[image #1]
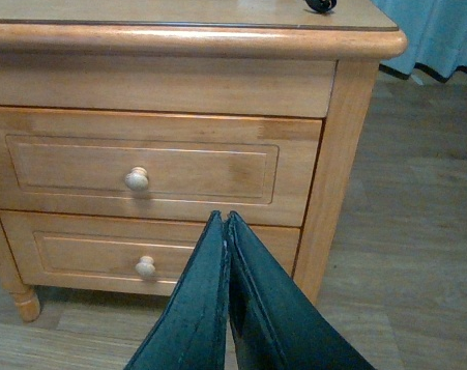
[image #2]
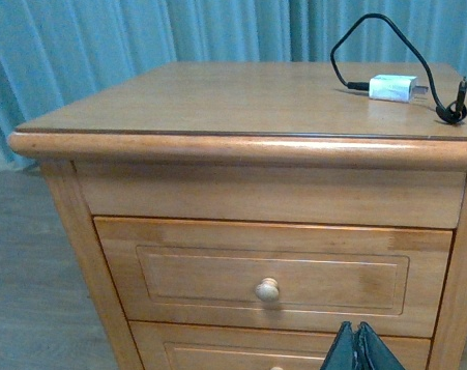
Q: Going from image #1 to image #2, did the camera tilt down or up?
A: Up.
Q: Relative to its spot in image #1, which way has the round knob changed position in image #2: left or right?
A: Right.
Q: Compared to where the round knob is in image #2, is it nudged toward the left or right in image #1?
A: Left.
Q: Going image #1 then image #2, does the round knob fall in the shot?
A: Yes.
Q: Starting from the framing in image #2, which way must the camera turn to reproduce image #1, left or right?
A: Right.
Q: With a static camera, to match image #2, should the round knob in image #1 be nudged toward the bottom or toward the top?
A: Toward the bottom.
